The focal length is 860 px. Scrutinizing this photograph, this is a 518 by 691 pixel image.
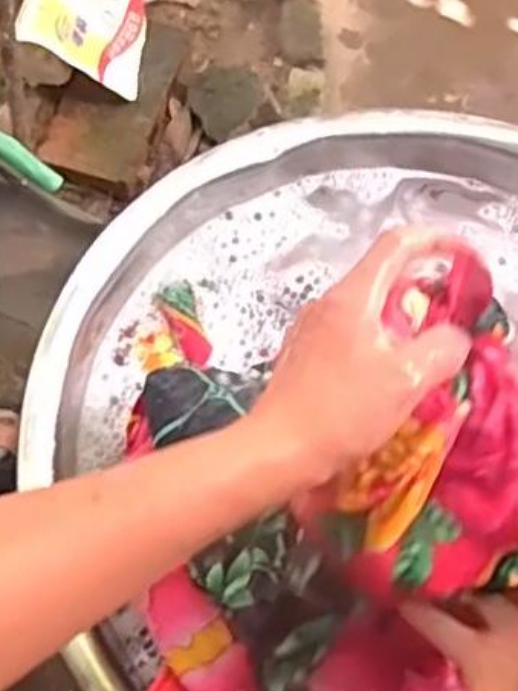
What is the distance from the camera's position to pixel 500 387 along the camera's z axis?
0.42 metres

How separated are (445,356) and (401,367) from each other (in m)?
0.03

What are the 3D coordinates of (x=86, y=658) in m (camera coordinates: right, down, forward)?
(-0.114, 0.206, 0.583)

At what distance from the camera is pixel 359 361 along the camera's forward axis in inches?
15.04

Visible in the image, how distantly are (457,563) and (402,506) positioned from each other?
0.142 feet

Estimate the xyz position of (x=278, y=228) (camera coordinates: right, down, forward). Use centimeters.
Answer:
(1.9, -11.1, 80.8)

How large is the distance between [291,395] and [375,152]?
57.1 cm

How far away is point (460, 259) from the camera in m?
0.41

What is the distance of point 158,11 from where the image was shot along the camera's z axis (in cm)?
103.1

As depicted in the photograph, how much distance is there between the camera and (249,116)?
0.91m

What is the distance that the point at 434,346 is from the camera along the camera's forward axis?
40.1 centimetres

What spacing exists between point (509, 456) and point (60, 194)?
0.65 m

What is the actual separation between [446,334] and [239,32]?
2.458 feet

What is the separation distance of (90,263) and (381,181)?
0.990 ft

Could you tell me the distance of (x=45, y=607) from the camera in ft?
1.06

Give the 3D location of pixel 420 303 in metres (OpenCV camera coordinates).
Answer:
(0.077, -0.020, 0.406)

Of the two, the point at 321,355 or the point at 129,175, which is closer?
the point at 321,355

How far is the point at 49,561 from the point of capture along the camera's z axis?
32.2 centimetres

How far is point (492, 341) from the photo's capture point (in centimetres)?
42.2
